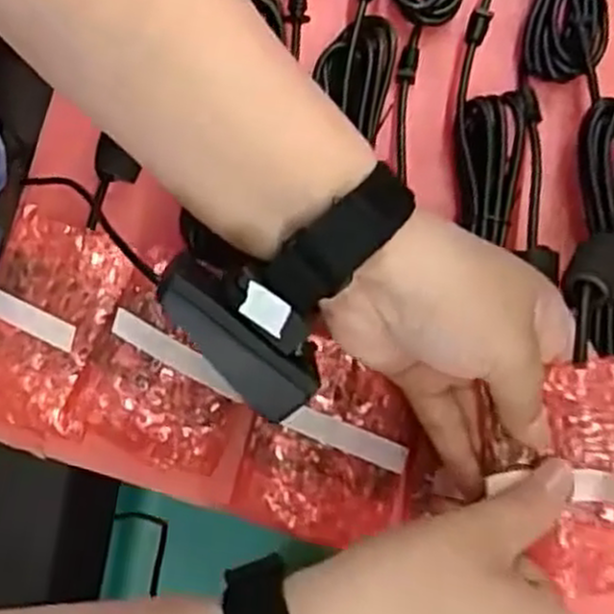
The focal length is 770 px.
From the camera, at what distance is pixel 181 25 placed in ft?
0.89

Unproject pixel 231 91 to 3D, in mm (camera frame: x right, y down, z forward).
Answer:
(-28, -78, 272)

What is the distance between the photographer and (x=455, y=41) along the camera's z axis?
40.8 cm

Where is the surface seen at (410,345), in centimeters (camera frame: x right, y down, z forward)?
(3.6, 1.2, 30.3)

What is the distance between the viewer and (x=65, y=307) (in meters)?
0.37

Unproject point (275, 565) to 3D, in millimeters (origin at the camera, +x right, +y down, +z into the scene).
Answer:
(-14, 91, 304)

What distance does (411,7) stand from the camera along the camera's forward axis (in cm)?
38.6

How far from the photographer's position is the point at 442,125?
406mm

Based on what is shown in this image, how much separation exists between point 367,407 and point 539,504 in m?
0.09

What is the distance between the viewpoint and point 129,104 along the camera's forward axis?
0.940 feet

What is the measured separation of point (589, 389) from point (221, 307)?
15.4 cm

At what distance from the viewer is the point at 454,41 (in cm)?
40.8

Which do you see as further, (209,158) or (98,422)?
(98,422)

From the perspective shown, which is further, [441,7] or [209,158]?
[441,7]

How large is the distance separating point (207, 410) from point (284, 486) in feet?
0.16

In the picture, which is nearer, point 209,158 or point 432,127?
point 209,158

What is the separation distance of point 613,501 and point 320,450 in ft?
0.40

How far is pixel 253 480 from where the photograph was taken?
15.13 inches

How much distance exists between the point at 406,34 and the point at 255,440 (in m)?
0.22

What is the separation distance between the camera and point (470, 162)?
40.3 centimetres

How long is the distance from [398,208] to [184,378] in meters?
0.14
